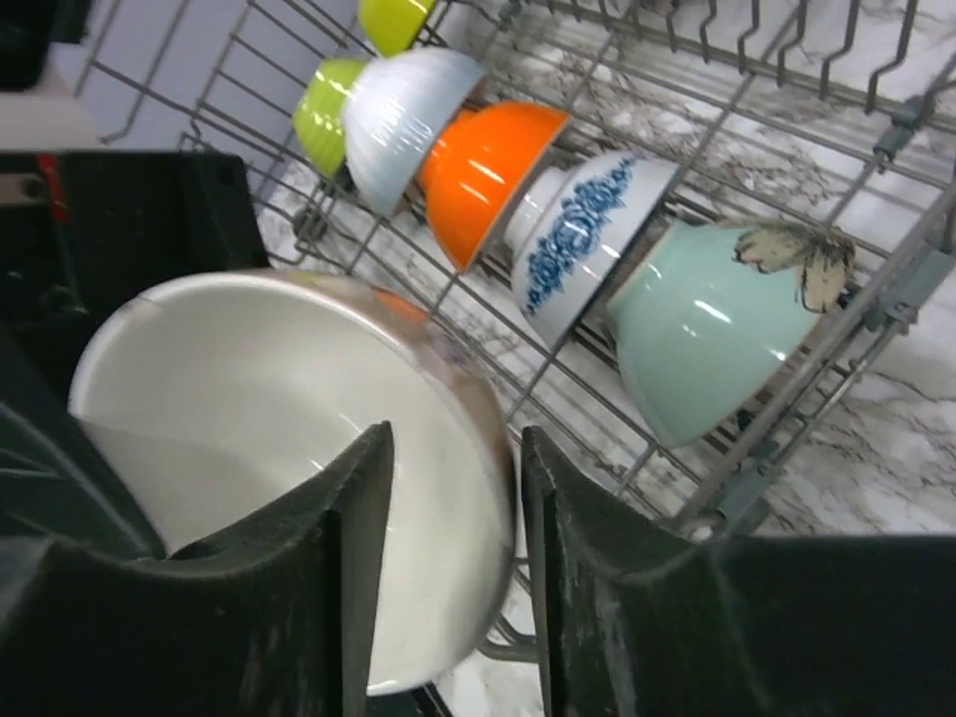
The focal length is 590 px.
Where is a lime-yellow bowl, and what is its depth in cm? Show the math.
Location: (317, 123)
Edges: (312, 162), (336, 59)
Span in pixels = √((336 - 312)² + (162 - 59)²) = 106 px
Real span ≈ 8.5 cm
Depth = focal length · real span / span in pixels = 590 · 8.5 / 106 = 47.3 cm
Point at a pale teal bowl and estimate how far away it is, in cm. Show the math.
Location: (708, 327)
Edges: (637, 402), (751, 268)
Span in pixels = √((751 - 637)² + (402 - 268)²) = 176 px
Real span ≈ 7.0 cm
Depth = focal length · real span / span in pixels = 590 · 7.0 / 176 = 23.5 cm
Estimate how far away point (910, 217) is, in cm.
31.1
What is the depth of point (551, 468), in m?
0.109
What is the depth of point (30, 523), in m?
0.154
